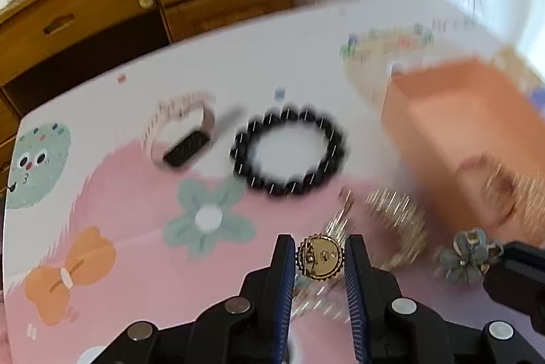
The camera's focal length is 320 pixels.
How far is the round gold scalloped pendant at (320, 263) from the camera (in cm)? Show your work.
Physical size ~ 2.0 cm
Edge pixels: (320, 234), (320, 280)
Apparent size = 280 - 234 = 46 px
Distance = focal length * physical size / apparent size = 320 * 2.0 / 46 = 13.9 cm
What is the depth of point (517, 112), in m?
0.257
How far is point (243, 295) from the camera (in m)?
0.086
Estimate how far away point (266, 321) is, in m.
0.075
